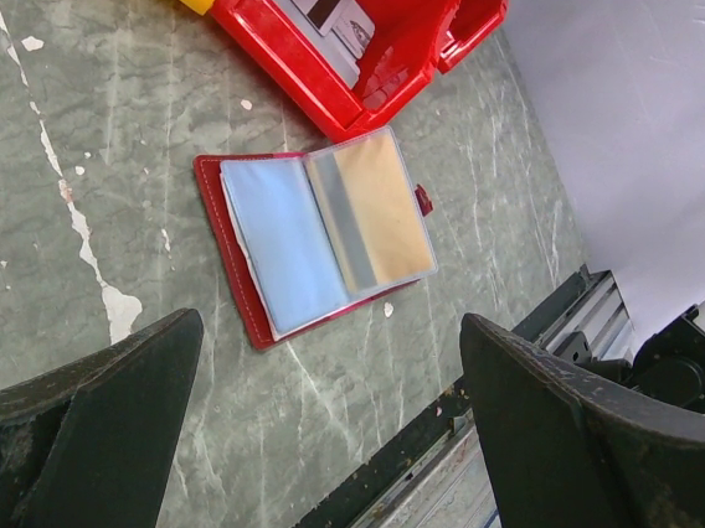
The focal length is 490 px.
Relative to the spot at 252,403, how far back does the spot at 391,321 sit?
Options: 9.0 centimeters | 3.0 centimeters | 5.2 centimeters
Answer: 9.0 centimeters
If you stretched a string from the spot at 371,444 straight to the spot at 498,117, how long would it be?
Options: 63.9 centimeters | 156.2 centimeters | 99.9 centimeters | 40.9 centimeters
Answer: 40.9 centimeters
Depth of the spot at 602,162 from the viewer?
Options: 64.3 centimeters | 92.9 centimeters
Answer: 64.3 centimeters
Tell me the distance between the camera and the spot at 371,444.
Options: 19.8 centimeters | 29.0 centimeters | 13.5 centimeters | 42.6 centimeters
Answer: 29.0 centimeters
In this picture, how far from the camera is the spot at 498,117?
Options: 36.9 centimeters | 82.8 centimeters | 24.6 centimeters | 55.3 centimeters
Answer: 55.3 centimeters
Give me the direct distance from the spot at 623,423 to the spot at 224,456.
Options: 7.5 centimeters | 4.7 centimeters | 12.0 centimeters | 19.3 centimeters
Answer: 19.3 centimeters
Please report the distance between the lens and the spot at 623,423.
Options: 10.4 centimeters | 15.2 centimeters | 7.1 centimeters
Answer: 7.1 centimeters
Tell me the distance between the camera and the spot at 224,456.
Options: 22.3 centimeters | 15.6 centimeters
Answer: 22.3 centimeters
